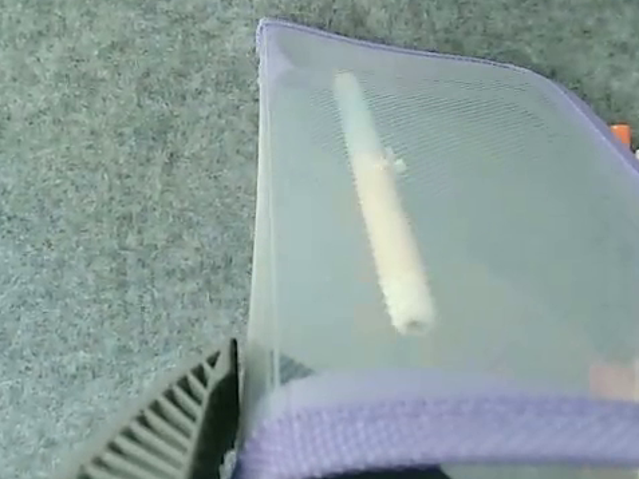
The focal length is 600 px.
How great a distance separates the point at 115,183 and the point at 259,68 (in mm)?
81

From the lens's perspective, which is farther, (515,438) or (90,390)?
(90,390)

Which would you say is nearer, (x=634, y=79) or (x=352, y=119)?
(x=352, y=119)

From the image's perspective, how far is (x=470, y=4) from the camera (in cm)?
27.3

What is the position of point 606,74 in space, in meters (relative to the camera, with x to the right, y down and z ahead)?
(0.124, -0.071, 0.273)

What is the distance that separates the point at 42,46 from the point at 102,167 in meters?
0.06

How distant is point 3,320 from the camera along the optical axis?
263 mm

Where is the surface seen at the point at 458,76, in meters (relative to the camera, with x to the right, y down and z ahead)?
(0.050, -0.058, 0.222)

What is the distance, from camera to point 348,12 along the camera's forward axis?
0.27m

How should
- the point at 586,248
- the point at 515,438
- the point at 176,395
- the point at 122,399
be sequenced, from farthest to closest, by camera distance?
the point at 122,399 → the point at 586,248 → the point at 176,395 → the point at 515,438

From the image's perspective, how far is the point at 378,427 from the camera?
2.75 inches

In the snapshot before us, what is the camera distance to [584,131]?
0.23 meters

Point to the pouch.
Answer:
(490, 303)

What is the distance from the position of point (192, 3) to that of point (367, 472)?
0.807ft

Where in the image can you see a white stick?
[383,224]

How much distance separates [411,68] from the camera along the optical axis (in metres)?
0.22

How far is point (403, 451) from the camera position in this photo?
68 mm

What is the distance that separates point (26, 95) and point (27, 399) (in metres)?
0.14

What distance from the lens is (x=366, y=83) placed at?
0.676 ft
